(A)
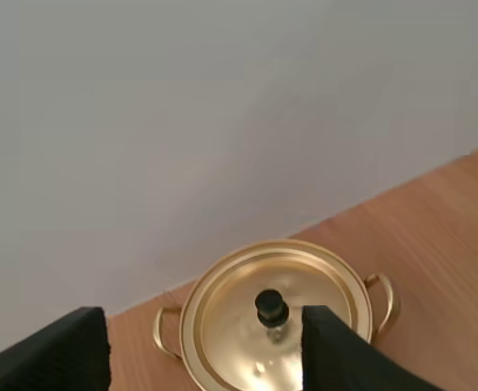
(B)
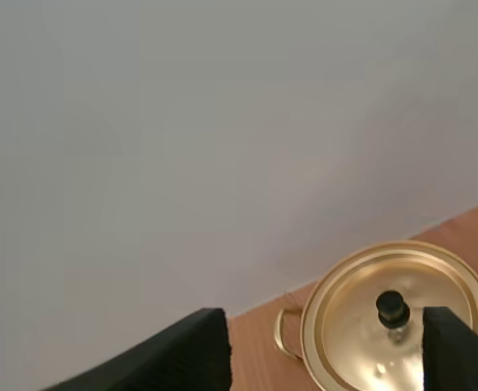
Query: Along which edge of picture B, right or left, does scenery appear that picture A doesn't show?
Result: left
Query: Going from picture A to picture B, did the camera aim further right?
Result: no
